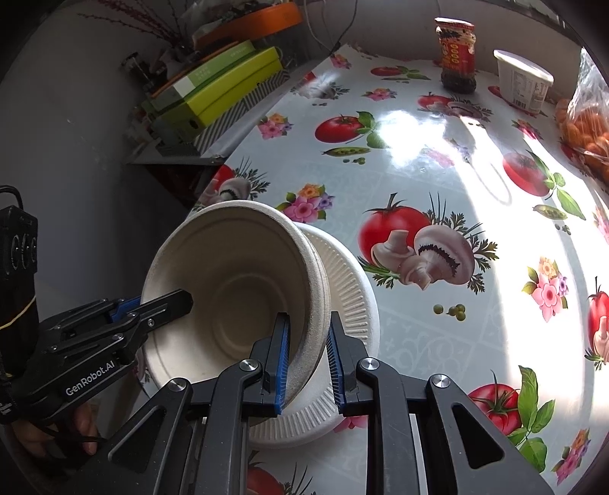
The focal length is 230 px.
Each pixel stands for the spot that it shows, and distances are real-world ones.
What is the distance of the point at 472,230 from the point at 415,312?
0.291ft

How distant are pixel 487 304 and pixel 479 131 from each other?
0.22m

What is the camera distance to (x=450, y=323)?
136mm

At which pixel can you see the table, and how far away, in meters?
(438, 335), 0.136 meters

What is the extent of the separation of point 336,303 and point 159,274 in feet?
0.41

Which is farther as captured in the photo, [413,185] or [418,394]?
[413,185]

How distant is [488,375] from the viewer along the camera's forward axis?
0.11 metres

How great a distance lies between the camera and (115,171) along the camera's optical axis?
0.67 meters

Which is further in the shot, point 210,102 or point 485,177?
point 210,102

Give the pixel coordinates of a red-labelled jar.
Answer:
[456, 57]

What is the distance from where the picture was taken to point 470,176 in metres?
0.18

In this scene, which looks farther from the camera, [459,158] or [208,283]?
[459,158]

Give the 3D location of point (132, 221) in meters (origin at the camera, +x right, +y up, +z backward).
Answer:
(-0.751, 0.163, -0.813)

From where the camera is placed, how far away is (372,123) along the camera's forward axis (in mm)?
260

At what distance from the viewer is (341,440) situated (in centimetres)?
12.4

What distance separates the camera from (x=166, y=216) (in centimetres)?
95.3

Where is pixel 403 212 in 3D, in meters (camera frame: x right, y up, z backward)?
(0.087, 0.041, -0.189)

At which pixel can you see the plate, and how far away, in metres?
(354, 305), 0.144 metres

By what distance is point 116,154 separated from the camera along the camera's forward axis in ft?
2.12

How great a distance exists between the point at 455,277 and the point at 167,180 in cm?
105.6

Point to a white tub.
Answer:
(522,82)
